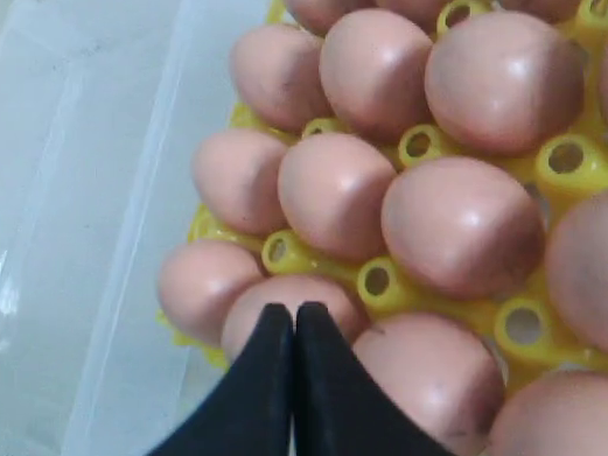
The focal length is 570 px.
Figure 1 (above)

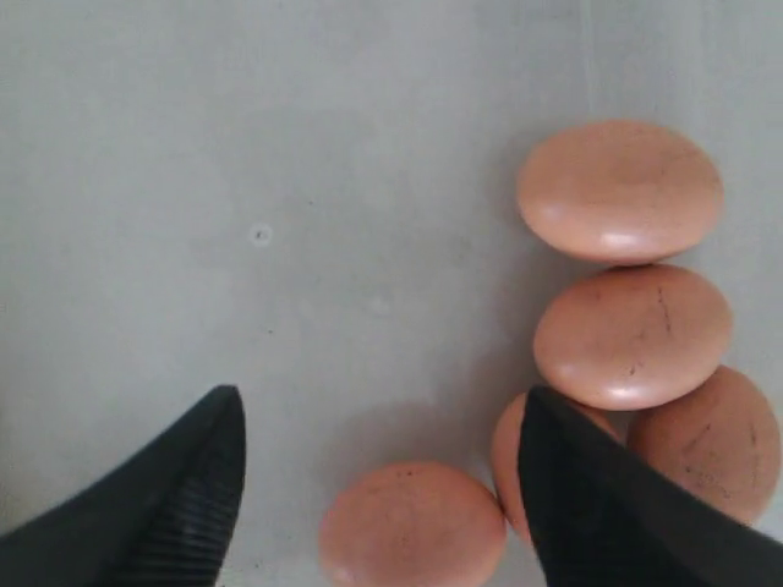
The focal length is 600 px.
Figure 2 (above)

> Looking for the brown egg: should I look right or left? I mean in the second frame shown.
right
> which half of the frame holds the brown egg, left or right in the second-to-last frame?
right
